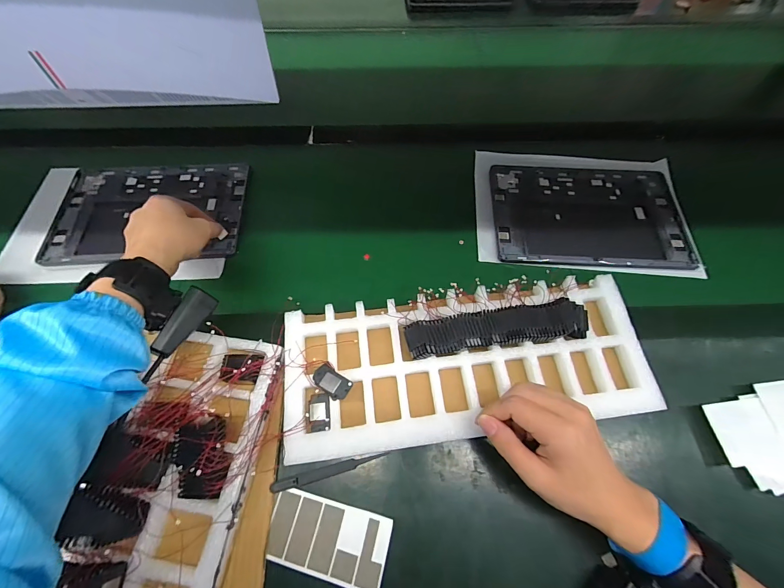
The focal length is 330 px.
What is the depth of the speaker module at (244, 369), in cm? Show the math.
Endpoints: (220, 368), (261, 368)
Actual size ≈ 4.2 cm
Apparent size = 261 - 220 = 41 px
Distance from the camera = focal length · actual size / apparent size = 330 · 4.2 / 41 = 33.8 cm
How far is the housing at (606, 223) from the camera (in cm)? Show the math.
Endpoints: (492, 214), (683, 220)
Actual size ≈ 27.2 cm
Apparent size = √((683 - 492)² + (220 - 214)²) = 191 px
Distance from the camera = focal length · actual size / apparent size = 330 · 27.2 / 191 = 47.0 cm
